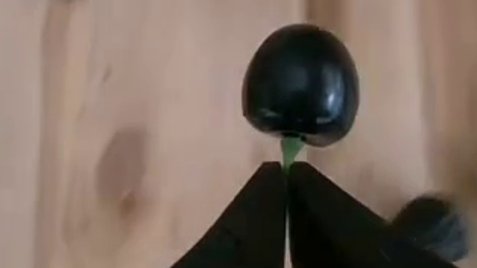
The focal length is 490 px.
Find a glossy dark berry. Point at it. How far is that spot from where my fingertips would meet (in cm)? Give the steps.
Where the fingertips would meet: pixel (291, 181), depth: about 10.9 cm
Glossy dark berry: pixel (300, 90), depth: about 10.5 cm
Ahead = object depth - fingertip depth = 10.5 - 10.9 = -0.4 cm
Right of the fingertips: about 0.1 cm
Down from the fingertips: about -2.0 cm
Total distance = sqrt(ahead^2 + right^2 + down^2) = sqrt((-0.4)^2 + 0.1^2 + (-2.0)^2) = 2.0 cm
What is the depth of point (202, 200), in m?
0.168
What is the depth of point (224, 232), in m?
0.072
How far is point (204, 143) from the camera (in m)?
0.171
